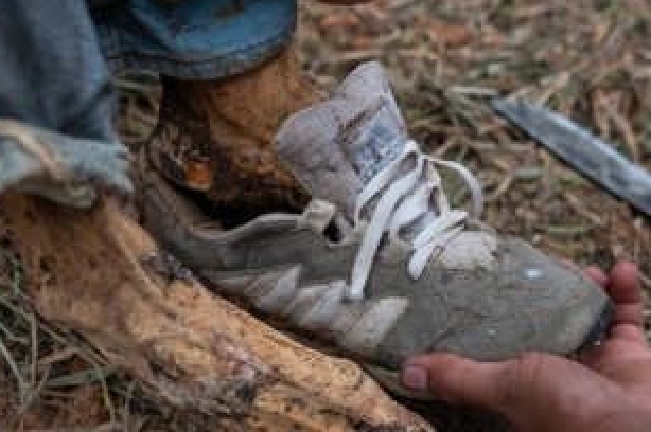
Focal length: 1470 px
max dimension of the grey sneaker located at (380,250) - 26 cm
